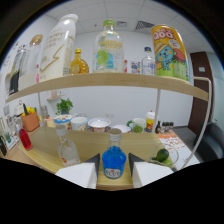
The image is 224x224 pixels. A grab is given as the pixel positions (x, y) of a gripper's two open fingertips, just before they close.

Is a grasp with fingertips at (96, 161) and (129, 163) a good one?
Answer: No

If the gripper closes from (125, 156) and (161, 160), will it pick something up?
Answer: No

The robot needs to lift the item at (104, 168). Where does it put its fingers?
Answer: [[97, 145], [130, 153]]

